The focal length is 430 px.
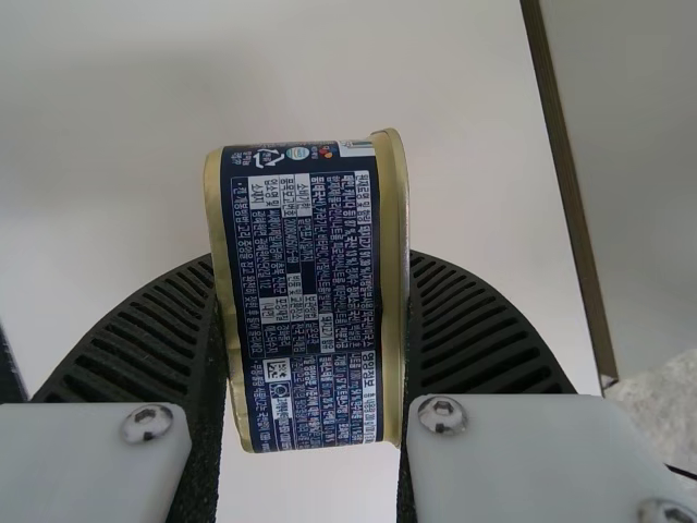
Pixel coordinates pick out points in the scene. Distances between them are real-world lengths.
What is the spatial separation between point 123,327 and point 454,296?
7.3cm

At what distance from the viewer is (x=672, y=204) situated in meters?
0.31

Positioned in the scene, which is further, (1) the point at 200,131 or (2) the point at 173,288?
(1) the point at 200,131

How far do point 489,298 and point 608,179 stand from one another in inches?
9.76

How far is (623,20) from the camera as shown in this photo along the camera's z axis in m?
0.28

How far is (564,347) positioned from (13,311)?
0.32 metres

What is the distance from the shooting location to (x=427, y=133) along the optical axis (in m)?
0.25

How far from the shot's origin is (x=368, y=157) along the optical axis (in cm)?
9.6

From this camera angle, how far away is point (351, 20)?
0.23m

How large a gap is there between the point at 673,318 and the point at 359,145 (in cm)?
33.5

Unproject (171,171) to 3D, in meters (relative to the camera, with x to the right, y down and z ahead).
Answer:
(-0.089, -0.045, 0.213)

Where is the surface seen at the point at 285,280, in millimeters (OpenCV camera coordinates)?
(-15, 4, 99)

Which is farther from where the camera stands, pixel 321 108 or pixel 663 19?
pixel 663 19

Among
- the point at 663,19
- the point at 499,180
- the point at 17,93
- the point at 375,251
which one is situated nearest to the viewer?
the point at 375,251

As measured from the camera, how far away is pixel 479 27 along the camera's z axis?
254mm

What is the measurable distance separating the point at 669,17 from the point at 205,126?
31.7cm

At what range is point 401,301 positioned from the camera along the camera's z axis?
10.2cm

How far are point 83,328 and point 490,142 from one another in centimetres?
24.7

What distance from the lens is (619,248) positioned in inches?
11.70

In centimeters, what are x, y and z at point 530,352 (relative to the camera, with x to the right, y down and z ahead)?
(3.5, 1.8, 8.3)

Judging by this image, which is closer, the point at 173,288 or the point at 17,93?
the point at 173,288

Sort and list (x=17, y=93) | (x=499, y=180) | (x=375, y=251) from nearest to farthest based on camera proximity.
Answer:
(x=375, y=251) < (x=17, y=93) < (x=499, y=180)

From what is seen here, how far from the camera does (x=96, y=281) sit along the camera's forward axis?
0.680 feet
